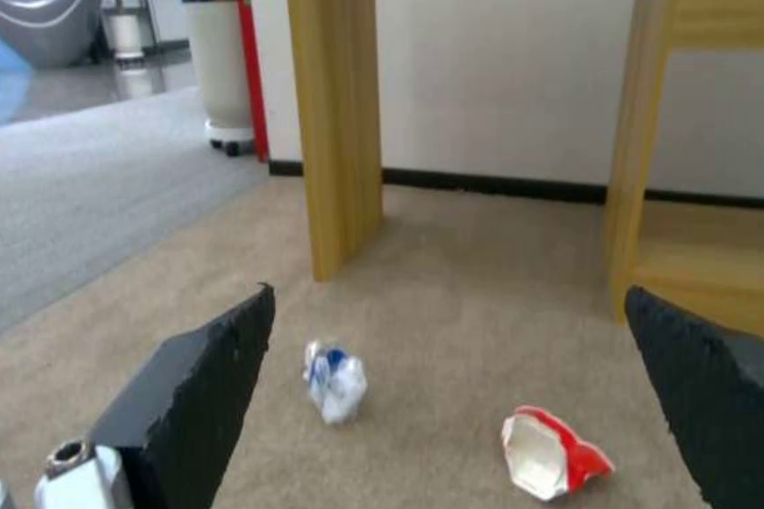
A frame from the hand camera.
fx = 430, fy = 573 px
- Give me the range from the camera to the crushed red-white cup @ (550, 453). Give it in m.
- It's roughly 0.569 m from the lens.
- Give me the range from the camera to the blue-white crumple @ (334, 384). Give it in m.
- It's roughly 0.681 m from the lens.
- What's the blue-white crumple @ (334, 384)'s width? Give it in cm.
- Something like 9.8 cm.
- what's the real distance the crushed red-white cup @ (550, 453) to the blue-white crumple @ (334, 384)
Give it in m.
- They're about 0.331 m apart.
